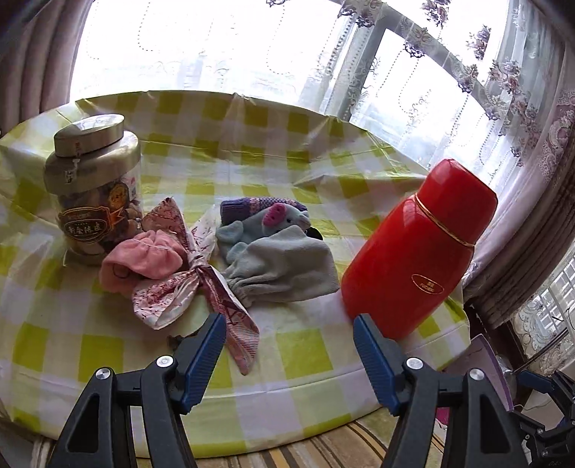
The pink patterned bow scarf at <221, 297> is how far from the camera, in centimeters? 23.3 cm
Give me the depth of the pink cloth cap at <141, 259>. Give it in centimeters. 19.5 cm
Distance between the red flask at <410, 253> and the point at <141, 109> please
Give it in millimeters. 581 mm
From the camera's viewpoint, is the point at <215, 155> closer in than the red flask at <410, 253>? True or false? false
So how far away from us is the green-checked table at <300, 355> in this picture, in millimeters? 229 mm
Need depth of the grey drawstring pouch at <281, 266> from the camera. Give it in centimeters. 26.7 cm
